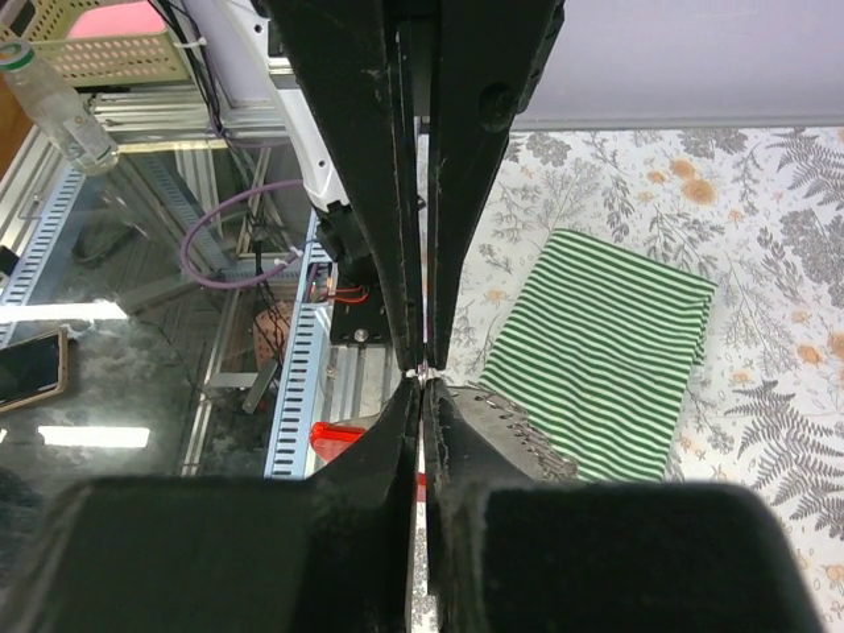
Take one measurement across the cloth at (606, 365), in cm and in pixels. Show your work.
True size ~ 19.0 cm
Opposite edges: (502, 327), (683, 394)
Size in the image = sqrt((683 - 502)**2 + (394 - 327)**2) = 193 px
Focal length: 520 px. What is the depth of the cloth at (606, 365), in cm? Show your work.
Depth = focal length * true size / size in the image = 520 * 19.0 / 193 = 51.2 cm
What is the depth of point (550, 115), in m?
0.76
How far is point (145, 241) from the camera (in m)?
0.66
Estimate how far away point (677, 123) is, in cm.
72.4
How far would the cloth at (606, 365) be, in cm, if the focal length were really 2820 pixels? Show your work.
Depth = focal length * true size / size in the image = 2820 * 19.0 / 193 = 277.6 cm
